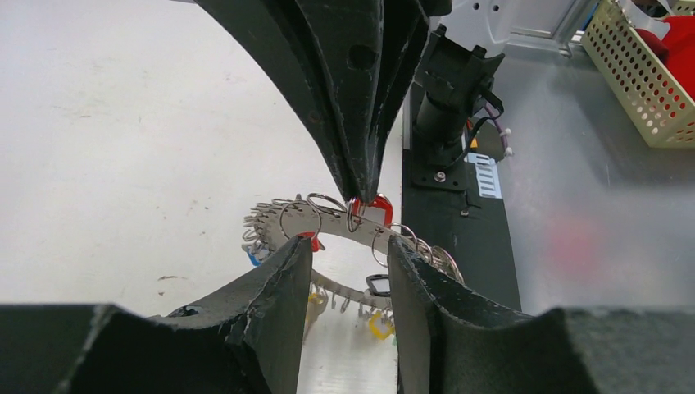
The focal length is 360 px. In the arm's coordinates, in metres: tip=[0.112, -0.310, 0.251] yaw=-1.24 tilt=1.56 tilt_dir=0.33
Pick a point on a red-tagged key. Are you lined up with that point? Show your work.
Red-tagged key: at (379, 205)
Going straight down, the gripper lands at: (324, 373)
Gap right in the image: about 0.016 m
Gap up in the image: about 0.028 m
Image right, in the arm's axes = (cos(yaw), sin(yaw)) = (cos(-1.24), sin(-1.24)) = (0.325, -0.946)
Image up, in the arm's axes = (-sin(yaw), cos(yaw)) = (0.946, 0.325)
Move = gap right * image right + gap up * image up = 0.016 * (0.325, -0.946) + 0.028 * (0.946, 0.325) = (0.032, -0.006) m
Target = tip + move = (0.112, -0.310) + (0.032, -0.006) = (0.144, -0.316) m
Distance to move = sqrt(0.032^2 + (-0.006)^2) = 0.033 m
Lined up (within 0.02 m)? 0.033 >= 0.02, so no
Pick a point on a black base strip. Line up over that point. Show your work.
Black base strip: at (459, 246)
Going straight down, the gripper lands at: (324, 373)
Gap right in the image: about 0.143 m
Gap up in the image: about 0.132 m
Image right, in the arm's axes = (cos(yaw), sin(yaw)) = (cos(-1.24), sin(-1.24)) = (0.325, -0.946)
Image up, in the arm's axes = (-sin(yaw), cos(yaw)) = (0.946, 0.325)
Move = gap right * image right + gap up * image up = 0.143 * (0.325, -0.946) + 0.132 * (0.946, 0.325) = (0.171, -0.092) m
Target = tip + move = (0.112, -0.310) + (0.171, -0.092) = (0.283, -0.402) m
Distance to move = sqrt(0.171^2 + (-0.092)^2) = 0.194 m
Lined up already (within 0.02 m)? 0.194 >= 0.02, so no
